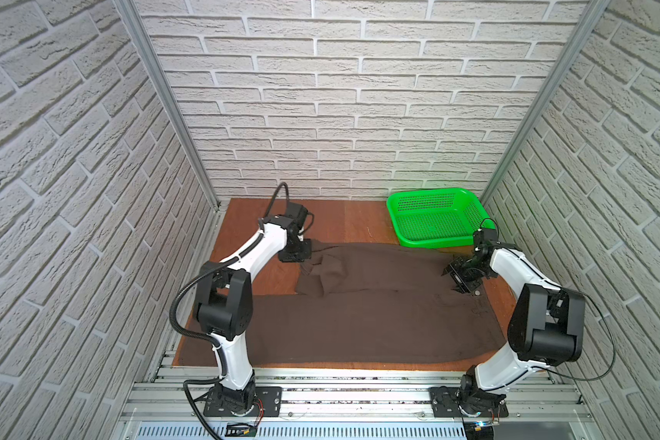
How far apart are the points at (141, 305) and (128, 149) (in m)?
0.431
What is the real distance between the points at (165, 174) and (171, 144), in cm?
11.4
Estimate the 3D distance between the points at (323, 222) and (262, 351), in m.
0.552
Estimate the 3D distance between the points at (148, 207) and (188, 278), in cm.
33.5
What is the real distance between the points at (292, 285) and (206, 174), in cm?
59.3
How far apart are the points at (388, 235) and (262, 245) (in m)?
0.666
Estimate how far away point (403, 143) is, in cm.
106.3
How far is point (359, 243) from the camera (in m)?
1.123
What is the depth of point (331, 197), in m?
1.264
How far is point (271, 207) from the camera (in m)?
0.789
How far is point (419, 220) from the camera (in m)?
1.188
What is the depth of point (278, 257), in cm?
84.9
